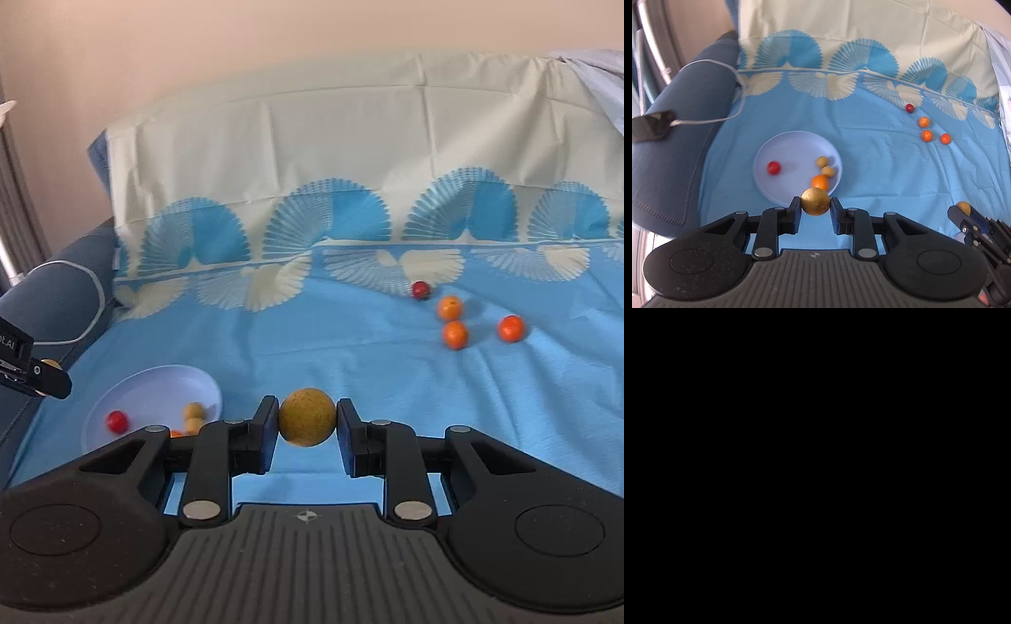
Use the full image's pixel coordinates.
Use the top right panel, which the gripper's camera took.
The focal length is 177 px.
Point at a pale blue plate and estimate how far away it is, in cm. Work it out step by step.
Location: (783, 147)
Endpoints: (753, 179), (839, 154)
Size in pixels = sqrt((839 - 753)**2 + (179 - 154)**2) = 90 px
True size ~ 19.7 cm
Depth = focal length * true size / size in pixels = 177 * 19.7 / 90 = 38.7 cm
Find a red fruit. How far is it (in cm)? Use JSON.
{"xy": [773, 167], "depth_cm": 36.6}
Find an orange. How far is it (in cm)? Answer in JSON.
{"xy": [820, 182], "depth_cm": 35.1}
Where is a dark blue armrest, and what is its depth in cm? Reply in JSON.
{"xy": [691, 107], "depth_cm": 32.3}
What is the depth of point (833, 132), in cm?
46.3
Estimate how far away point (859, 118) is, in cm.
49.8
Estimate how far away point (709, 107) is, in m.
0.380
